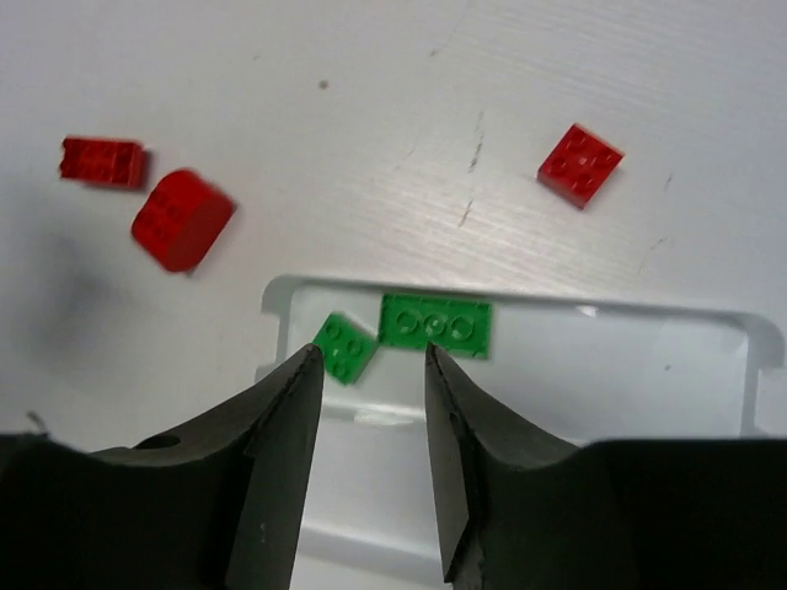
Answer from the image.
Q: With pixel x growing to the right, is the x of the small red studded plastic brick at (578, 166) minus the x of the green lego at (346, 344) negative or positive?
A: positive
Q: Cropping steadily from the right border, which object starts losing pixels first: the small red studded plastic brick at (578, 166) or the green brick at (458, 325)?
A: the small red studded plastic brick
Q: After exchanging the two side halves of this picture, would the right half contain the part of the white tray at (592, 369)?
A: no
Q: If arms enter from the left and right edges of the photo and the nearer arm always does the grasp, should the left arm take the white tray at (592, 369)?
A: no
